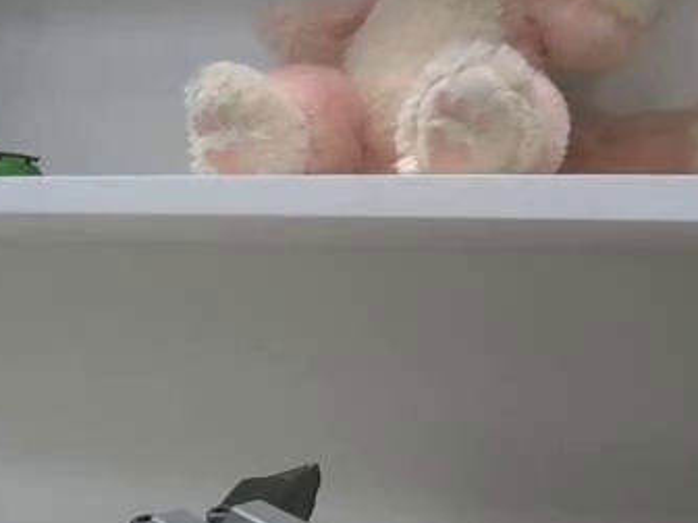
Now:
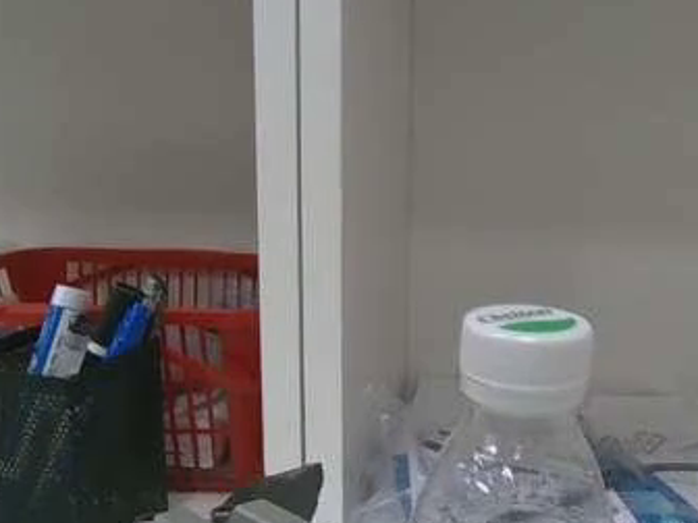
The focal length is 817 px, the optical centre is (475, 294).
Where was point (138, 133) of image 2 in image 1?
[556, 432]
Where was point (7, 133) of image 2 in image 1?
[418, 425]
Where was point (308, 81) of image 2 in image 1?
out of view
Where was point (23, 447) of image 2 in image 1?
out of view
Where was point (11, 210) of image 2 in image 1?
[412, 504]
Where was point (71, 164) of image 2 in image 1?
[481, 460]
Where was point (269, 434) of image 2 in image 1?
out of view
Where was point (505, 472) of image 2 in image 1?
out of view
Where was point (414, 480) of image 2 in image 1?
out of view
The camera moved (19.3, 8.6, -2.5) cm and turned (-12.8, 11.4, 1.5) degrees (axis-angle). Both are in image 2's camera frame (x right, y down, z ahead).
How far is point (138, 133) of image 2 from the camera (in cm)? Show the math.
Match in image 1: (556, 432)
Lens distortion: small
Without the rotation = (556, 432) rotated by (12.8, -11.4, -1.5) degrees = (393, 248)
Parallax in x = 393 - 138 = 255 px
Pixels from centre = 393 - 475 = -82 px
Depth = (focal length * move right - pixels from centre * move ahead) / parallax = (817 * 19.3 - (-82) * (-2.5)) / 255 = (15768.1 - 205) / 255 = 15563.1 / 255 = 61.0 cm
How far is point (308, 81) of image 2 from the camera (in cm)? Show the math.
Match in image 1: out of view, so can't triangulate
Depth ~ 35.2 cm
